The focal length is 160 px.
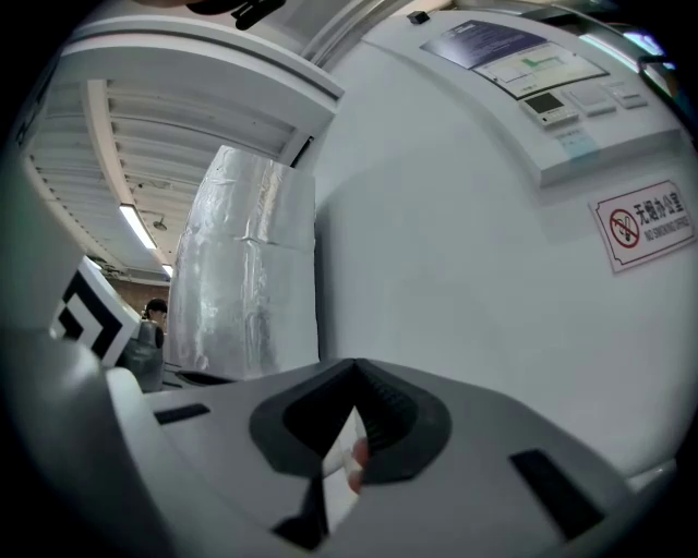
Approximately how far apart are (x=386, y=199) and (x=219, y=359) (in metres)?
0.552

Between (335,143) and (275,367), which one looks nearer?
(275,367)

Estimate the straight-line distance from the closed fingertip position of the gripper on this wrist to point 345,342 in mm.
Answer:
380

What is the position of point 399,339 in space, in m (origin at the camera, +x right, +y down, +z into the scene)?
(0.104, 0.135, 0.339)

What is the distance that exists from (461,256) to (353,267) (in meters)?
0.286

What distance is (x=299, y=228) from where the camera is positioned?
479 mm

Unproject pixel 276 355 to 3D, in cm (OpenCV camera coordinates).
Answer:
(-17.9, 18.5, 35.0)

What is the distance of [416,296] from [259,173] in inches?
22.25

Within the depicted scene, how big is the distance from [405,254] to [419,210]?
0.106 metres

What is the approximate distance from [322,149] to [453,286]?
3.301 feet

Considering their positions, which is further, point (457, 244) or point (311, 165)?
point (311, 165)

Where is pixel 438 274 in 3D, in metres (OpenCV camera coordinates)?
(0.169, -0.007, 0.298)

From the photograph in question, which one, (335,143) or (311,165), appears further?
(311,165)

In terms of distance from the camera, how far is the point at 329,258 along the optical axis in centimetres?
57.5

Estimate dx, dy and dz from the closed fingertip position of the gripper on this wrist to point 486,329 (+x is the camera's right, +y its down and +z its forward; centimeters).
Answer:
(23.1, 3.3, 11.5)

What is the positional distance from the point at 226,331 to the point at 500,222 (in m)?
0.570

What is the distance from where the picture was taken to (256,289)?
0.359 meters

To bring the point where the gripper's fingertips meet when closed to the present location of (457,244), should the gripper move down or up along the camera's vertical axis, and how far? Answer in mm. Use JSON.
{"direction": "up", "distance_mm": 116}

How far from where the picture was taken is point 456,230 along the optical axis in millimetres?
281

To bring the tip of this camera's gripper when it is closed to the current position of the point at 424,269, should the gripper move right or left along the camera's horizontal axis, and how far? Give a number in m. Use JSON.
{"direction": "right", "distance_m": 0.157}

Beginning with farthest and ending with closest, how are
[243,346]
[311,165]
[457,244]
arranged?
[311,165] > [243,346] > [457,244]

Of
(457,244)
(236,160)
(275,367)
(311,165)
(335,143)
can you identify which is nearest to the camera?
(457,244)

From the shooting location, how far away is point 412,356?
0.311 meters

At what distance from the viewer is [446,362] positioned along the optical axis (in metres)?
0.260

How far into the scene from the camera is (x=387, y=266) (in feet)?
1.281

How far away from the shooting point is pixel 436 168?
12.45 inches

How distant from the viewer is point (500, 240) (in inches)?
8.69
